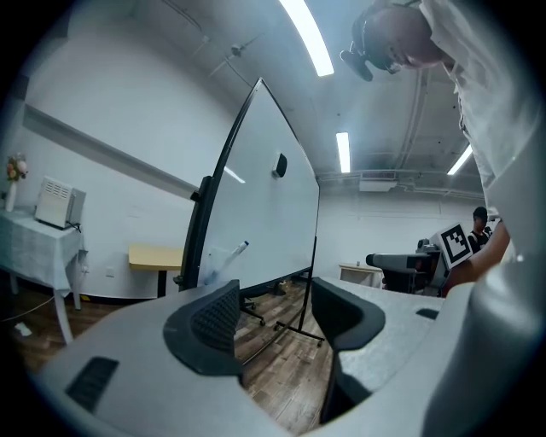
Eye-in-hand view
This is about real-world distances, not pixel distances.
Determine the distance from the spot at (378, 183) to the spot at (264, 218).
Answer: The straight-line distance between the spot at (378, 183) and the spot at (264, 218) is 12.5 feet.
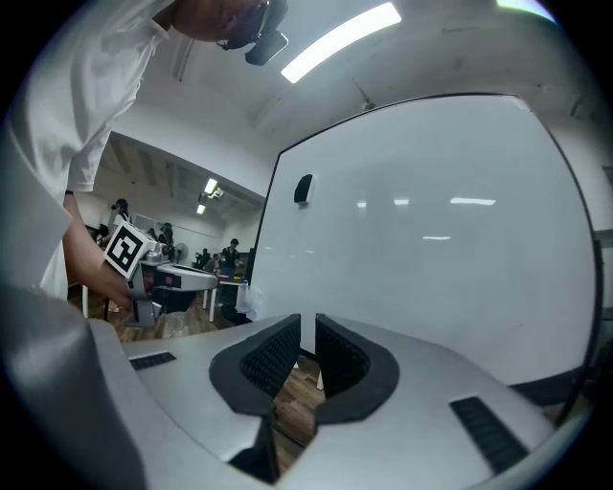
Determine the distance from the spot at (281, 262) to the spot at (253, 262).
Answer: The straight-line distance between the spot at (281, 262) and the spot at (253, 262) is 0.6 feet.
